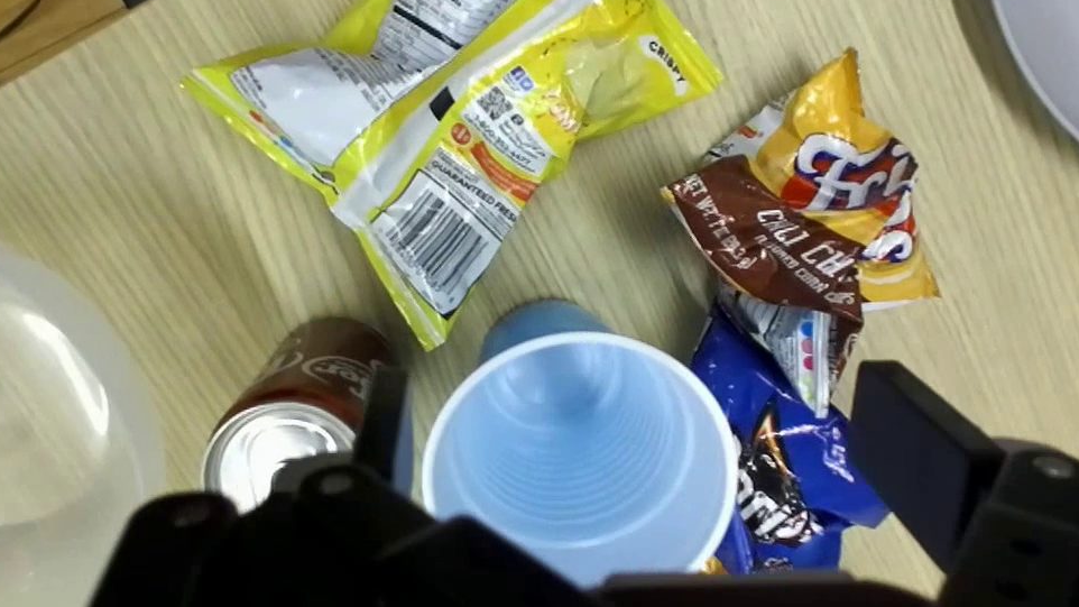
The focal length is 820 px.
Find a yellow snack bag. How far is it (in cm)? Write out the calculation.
Pixel: (832, 164)
Endpoints: (776, 100), (913, 300)
Size in pixels = √((913 − 776)² + (300 − 100)²) = 242 px
Real size ≈ 10.0 cm
Depth = focal length × real size ÷ size in pixels = 820 × 10.0 ÷ 242 = 33.9 cm
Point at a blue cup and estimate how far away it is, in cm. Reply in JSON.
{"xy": [583, 450], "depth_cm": 33.0}
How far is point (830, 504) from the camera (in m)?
0.321
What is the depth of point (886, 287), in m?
0.332
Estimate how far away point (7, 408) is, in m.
0.357
